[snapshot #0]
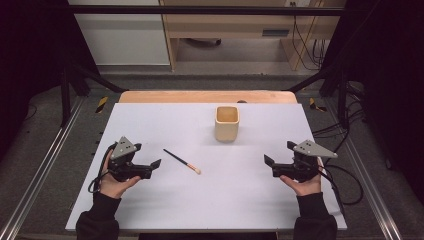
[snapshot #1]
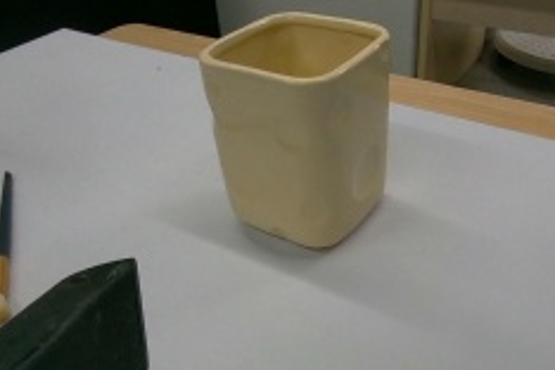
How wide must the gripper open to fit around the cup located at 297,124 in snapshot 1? ~9.6 cm.
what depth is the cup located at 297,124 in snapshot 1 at ~24.4 cm.
